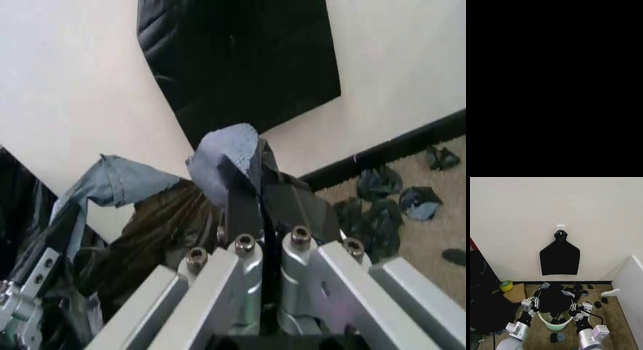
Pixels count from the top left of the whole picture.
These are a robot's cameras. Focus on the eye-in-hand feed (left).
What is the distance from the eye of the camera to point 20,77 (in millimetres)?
489

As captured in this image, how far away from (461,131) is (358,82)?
0.876 feet

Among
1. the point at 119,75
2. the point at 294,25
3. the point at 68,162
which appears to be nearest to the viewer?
the point at 294,25

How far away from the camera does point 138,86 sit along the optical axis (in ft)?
1.615

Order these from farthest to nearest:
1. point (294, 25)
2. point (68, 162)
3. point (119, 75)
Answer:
point (68, 162)
point (119, 75)
point (294, 25)

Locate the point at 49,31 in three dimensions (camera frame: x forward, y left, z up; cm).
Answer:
(44.0, 33.9, 20.4)

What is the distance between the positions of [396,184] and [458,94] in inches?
6.81

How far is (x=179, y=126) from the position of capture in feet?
1.772

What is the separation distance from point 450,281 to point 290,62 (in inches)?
15.82

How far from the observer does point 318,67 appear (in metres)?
0.420

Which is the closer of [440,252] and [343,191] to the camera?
[440,252]

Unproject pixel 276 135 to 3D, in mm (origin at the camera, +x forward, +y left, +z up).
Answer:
(547, -106, 71)

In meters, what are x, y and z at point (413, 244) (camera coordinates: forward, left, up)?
(0.463, -0.365, -0.101)

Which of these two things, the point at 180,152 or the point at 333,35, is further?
the point at 180,152

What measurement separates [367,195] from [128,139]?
0.574 meters

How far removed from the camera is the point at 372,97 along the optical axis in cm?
48.7

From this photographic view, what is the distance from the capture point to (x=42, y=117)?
1.768 feet

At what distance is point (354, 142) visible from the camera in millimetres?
547

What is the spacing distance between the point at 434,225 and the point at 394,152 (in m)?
0.149

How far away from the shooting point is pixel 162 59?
0.433 m

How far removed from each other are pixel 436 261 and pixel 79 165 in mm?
807

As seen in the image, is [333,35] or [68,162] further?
[68,162]

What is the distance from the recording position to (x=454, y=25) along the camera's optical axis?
41.2 centimetres
